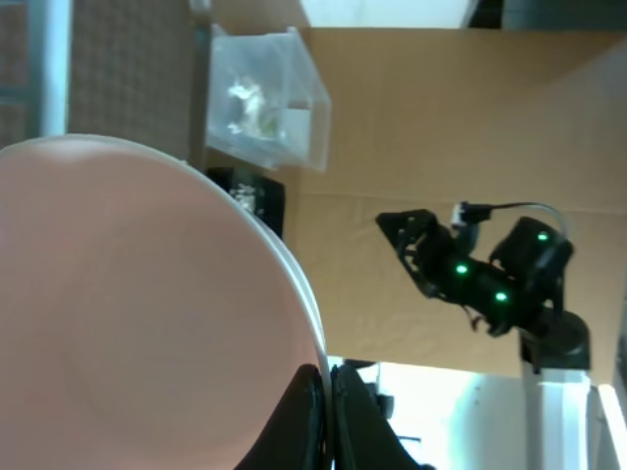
- the surface at (x=604, y=106) camera depth: 92.3 cm
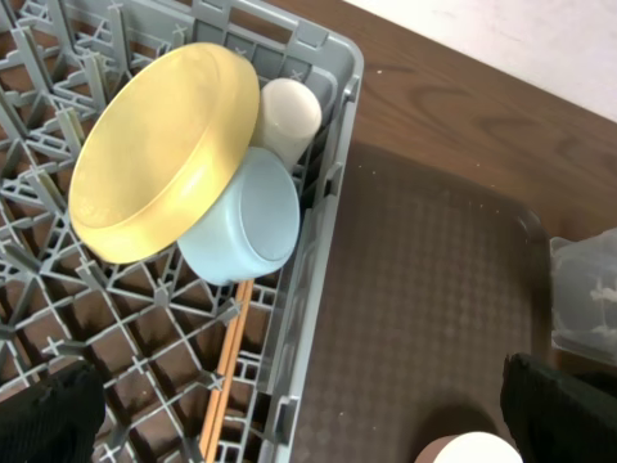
- the surface at (x=422, y=353) camera depth: 43.5 cm
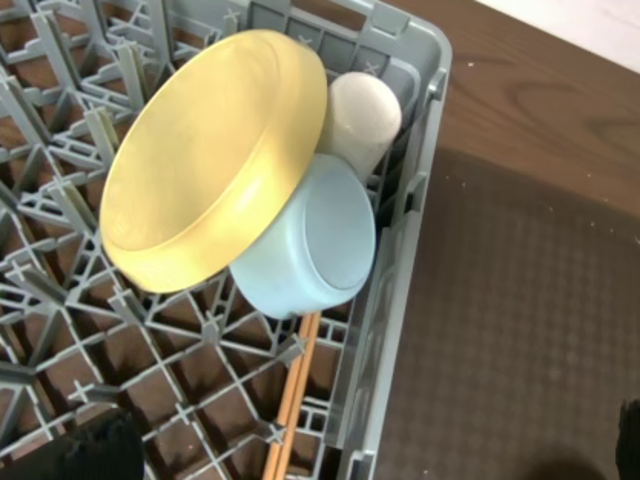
- the surface at (x=200, y=209) camera depth: 26.5 cm
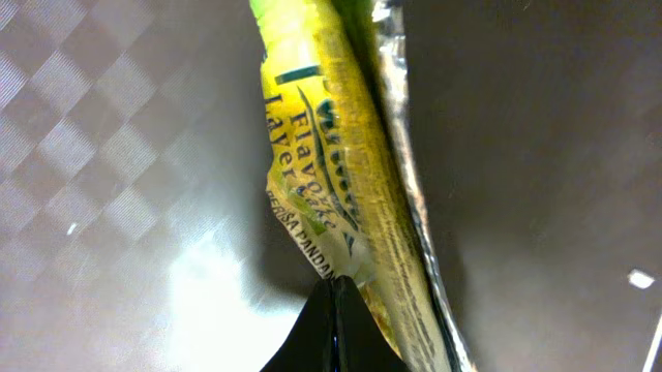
- the surface at (x=278, y=321) camera depth: 10.2 cm
